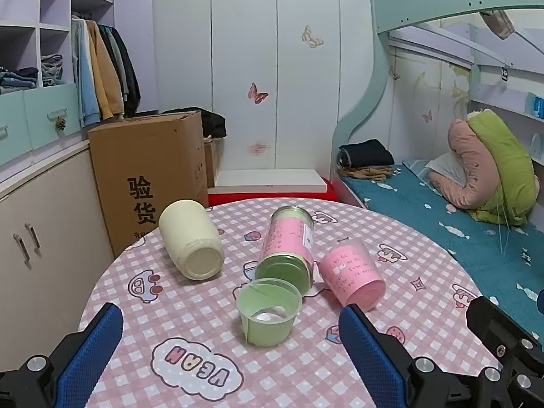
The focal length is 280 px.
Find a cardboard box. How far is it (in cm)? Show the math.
Pixel: (211, 145)
Endpoints: (211, 138), (211, 187)
Apparent size = 187 - 138 = 49 px
Real size ~ 26.6 cm
Depth = focal length * real size / apparent size = 280 * 26.6 / 49 = 152.0 cm
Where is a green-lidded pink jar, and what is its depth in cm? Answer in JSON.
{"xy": [287, 254], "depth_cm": 29.9}
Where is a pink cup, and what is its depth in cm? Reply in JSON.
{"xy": [347, 268], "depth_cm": 29.1}
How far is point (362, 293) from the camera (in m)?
0.274
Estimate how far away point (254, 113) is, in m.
1.620
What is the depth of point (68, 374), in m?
0.063
